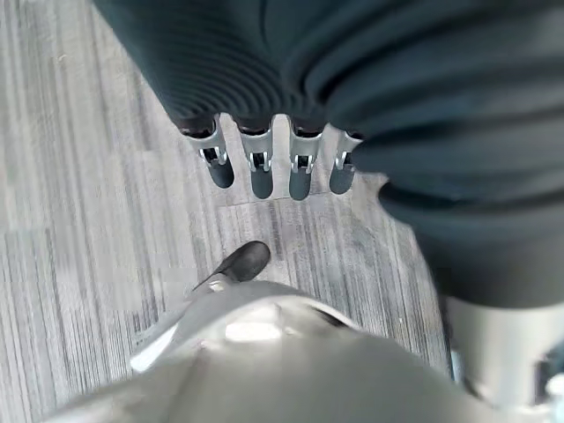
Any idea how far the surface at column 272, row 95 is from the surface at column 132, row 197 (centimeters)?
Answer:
54.5 cm
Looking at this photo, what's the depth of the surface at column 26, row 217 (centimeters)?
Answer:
52.2 cm
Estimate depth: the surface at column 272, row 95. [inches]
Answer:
3.2 in
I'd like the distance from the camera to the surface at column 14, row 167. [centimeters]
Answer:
50.9 cm
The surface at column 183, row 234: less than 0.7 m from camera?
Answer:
Yes
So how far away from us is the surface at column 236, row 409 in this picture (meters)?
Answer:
0.103 m
